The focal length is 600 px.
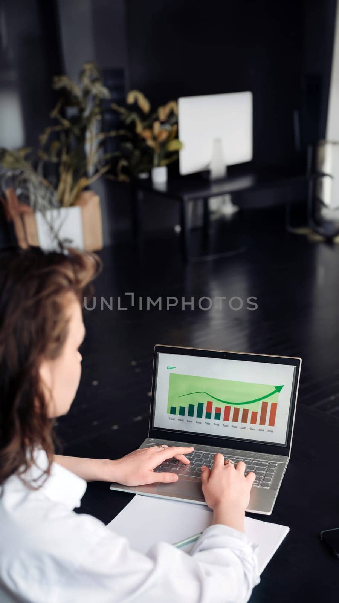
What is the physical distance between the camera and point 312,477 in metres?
1.18

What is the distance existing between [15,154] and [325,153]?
277 centimetres

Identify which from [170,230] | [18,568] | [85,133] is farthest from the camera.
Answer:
[170,230]

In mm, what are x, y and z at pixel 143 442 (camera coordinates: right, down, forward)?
(-57, 309, 1326)

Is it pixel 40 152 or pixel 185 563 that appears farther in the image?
pixel 40 152

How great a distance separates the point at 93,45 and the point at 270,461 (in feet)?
15.6

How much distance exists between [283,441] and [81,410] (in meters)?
1.75

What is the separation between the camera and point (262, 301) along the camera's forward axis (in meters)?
4.12

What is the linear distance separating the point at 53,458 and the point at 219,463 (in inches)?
13.1

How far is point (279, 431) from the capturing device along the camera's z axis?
125cm

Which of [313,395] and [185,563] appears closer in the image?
[185,563]

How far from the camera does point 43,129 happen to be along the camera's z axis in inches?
212

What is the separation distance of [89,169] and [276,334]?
2470 mm

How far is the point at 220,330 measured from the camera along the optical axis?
145 inches

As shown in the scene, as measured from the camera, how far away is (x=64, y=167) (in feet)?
16.6

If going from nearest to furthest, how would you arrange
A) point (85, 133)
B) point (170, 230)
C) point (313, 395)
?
point (313, 395), point (85, 133), point (170, 230)

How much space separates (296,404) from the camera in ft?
4.30

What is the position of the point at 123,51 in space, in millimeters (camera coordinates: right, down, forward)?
(-408, -2214, 5348)

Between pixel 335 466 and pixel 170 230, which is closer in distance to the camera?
pixel 335 466

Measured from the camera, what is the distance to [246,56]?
6074mm

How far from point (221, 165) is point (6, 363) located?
4589mm

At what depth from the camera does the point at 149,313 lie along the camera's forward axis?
13.1 ft

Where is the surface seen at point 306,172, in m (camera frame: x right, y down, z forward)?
(1.23, -1.16, 5.45)
